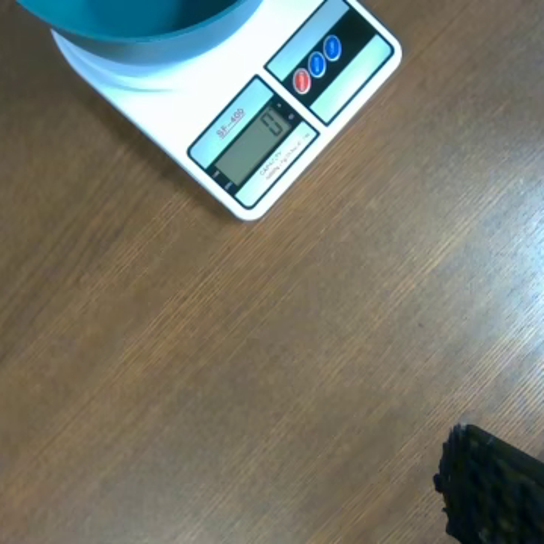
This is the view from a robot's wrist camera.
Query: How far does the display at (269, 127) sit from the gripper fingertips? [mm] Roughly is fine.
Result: 250 millimetres
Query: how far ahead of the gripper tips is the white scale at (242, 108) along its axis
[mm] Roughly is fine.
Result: 252 millimetres
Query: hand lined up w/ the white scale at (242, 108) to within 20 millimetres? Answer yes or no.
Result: no
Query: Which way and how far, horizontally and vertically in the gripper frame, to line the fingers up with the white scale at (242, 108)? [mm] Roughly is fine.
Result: 13 millimetres right; 29 millimetres up
